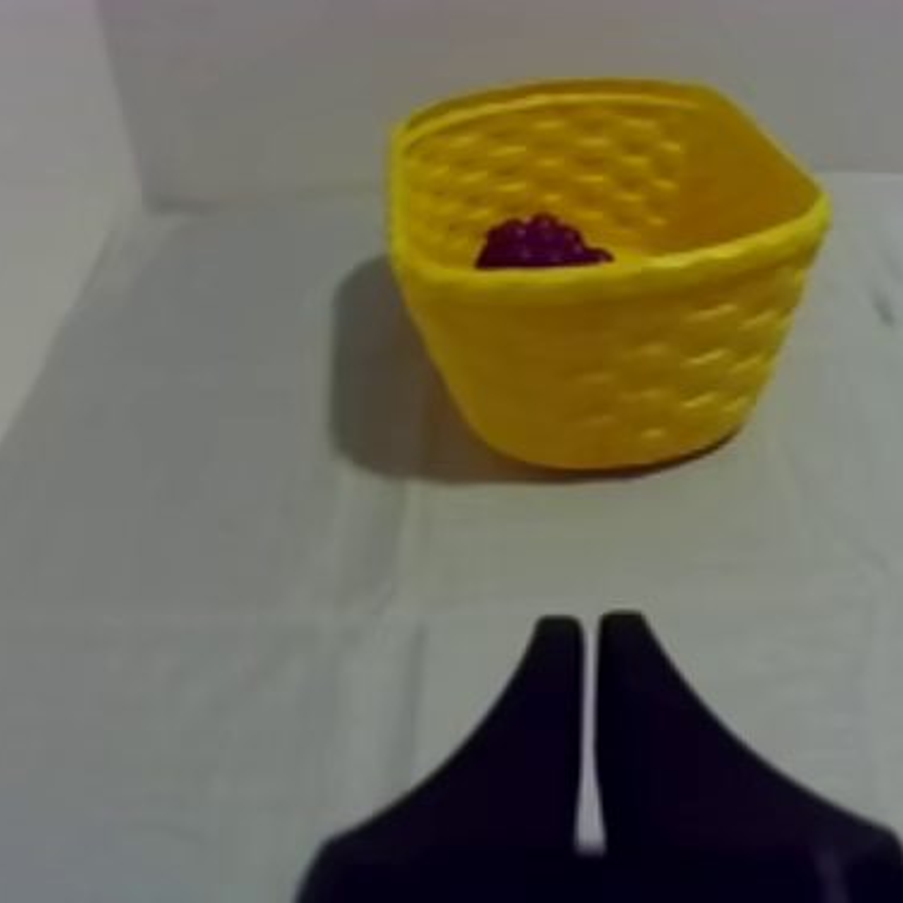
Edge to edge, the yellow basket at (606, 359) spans 6.6in.
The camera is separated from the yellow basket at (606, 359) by 14.4in.
